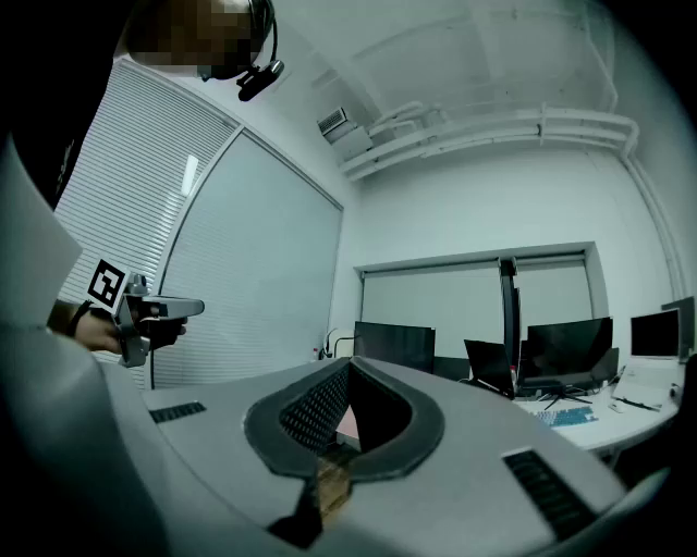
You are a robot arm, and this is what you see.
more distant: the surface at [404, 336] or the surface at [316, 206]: surface at [316, 206]
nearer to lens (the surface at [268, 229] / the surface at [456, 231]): surface at [268, 229]
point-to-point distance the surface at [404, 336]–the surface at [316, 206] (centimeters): 129
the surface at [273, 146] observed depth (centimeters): 99
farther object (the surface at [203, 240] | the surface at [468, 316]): surface at [468, 316]
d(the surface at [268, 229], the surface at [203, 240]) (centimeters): 42
